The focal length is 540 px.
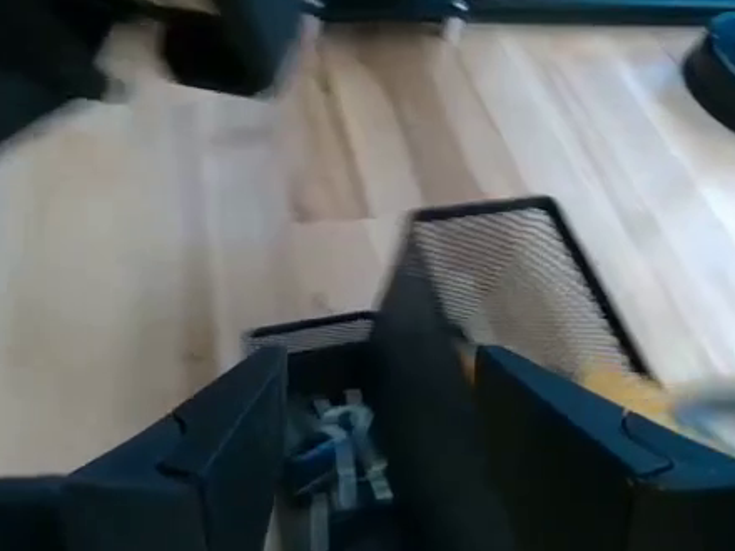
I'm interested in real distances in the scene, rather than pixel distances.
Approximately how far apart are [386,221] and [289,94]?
11.2 cm

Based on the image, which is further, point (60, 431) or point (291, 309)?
point (291, 309)

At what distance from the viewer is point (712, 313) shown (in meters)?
0.31

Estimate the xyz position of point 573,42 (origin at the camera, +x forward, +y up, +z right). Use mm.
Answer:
(430, 183, 161)

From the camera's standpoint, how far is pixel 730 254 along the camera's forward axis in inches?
13.13

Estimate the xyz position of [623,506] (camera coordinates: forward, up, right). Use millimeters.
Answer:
(62, -26, 29)

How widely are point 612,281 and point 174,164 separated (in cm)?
25.1

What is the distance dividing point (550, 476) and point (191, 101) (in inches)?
12.13

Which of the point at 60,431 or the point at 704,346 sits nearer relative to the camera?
the point at 60,431

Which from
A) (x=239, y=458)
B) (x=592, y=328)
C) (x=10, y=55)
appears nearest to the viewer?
(x=239, y=458)

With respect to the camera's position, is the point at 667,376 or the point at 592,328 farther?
the point at 667,376

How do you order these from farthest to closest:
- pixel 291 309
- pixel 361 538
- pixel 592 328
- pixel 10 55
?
pixel 291 309, pixel 361 538, pixel 592 328, pixel 10 55

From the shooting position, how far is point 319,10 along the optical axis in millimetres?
372

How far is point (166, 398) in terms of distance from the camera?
224mm

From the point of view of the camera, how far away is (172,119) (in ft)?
1.02

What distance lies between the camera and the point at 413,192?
31.3cm

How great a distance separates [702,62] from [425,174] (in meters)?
0.26

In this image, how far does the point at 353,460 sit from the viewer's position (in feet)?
0.70

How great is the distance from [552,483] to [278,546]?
6.15 inches

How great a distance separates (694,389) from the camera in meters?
0.28

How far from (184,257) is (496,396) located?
0.20 meters

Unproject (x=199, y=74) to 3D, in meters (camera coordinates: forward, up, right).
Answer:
(0.130, 0.050, -0.042)

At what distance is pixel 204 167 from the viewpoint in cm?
29.5
